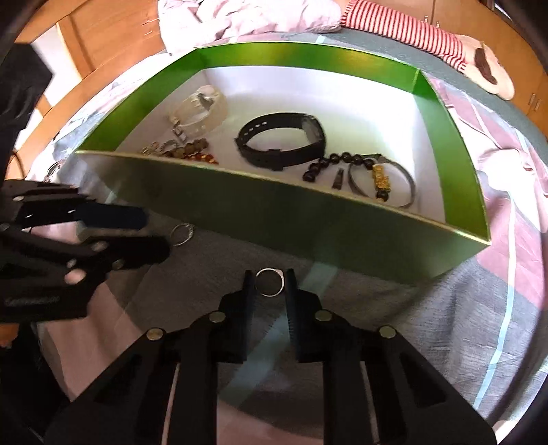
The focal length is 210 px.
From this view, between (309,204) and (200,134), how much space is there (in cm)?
16.0

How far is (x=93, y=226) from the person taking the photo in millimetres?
107

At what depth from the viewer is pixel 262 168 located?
167mm

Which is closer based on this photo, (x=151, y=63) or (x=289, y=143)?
(x=289, y=143)

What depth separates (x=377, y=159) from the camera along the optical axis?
0.522 ft

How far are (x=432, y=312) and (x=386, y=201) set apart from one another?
0.287 ft

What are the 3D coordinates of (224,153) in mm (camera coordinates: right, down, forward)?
(-41, -63, 181)

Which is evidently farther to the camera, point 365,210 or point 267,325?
point 267,325

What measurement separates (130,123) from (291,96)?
18.2 cm

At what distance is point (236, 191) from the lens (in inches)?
3.35

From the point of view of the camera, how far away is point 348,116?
19.4cm

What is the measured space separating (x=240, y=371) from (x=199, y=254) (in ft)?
0.267

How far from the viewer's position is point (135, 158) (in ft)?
0.287

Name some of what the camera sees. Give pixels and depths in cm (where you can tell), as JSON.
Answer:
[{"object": "green box", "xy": [274, 209], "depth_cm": 8.8}, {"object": "bedspread", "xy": [212, 270], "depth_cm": 13.2}, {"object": "plain ring", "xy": [270, 287]}]

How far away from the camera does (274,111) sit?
0.205 m

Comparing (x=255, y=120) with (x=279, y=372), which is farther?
(x=255, y=120)

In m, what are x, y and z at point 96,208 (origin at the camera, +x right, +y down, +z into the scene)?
(-0.117, -0.010, 0.106)

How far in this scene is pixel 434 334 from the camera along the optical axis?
91 millimetres
